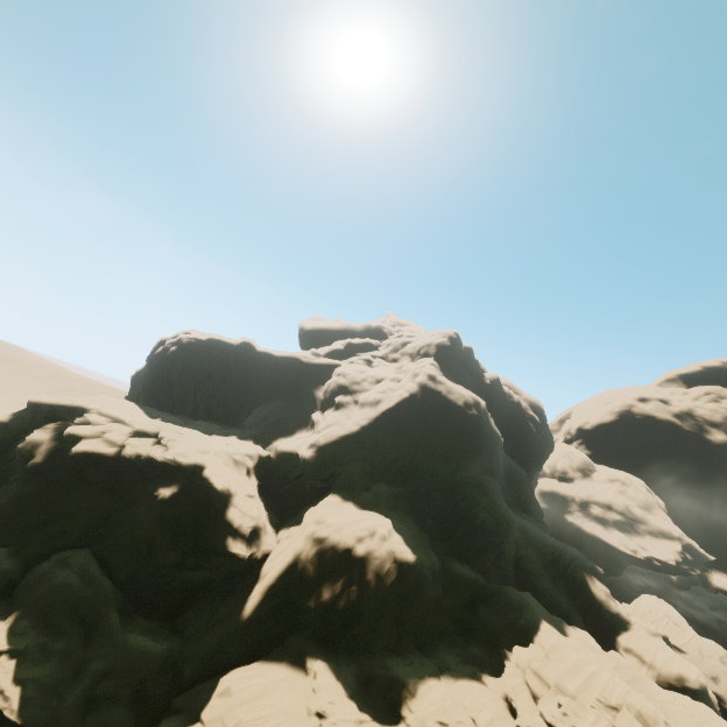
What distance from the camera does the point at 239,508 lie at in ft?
90.3

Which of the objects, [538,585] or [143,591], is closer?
[143,591]

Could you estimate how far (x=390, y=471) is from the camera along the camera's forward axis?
1541 inches

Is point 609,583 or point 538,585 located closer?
point 538,585

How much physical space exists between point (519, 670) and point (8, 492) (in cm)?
3714

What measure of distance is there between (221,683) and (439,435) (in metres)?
27.2

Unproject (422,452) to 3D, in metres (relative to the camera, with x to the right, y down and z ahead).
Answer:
(6.19, 9.45, 39.07)

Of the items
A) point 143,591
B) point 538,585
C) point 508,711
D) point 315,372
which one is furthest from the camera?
point 315,372

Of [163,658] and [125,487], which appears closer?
[163,658]

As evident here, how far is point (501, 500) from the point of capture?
4040cm

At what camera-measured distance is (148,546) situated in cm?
2670

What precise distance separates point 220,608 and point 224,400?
2811 cm

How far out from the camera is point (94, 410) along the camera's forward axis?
33.7 m

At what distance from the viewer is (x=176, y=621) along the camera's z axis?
2809 centimetres

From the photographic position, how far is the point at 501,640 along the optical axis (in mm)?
27204

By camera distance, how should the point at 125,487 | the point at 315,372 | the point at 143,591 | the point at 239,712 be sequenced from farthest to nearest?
the point at 315,372 → the point at 125,487 → the point at 143,591 → the point at 239,712

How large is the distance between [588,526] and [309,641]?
7249 cm

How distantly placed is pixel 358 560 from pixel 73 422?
26972mm

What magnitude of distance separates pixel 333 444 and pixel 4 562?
964 inches

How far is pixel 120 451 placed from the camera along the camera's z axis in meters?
30.1

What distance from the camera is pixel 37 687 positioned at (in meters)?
18.8

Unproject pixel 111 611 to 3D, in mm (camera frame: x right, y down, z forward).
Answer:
(-15938, 15724, 23691)

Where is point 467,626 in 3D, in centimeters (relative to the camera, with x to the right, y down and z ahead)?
(825, 2083, 2948)
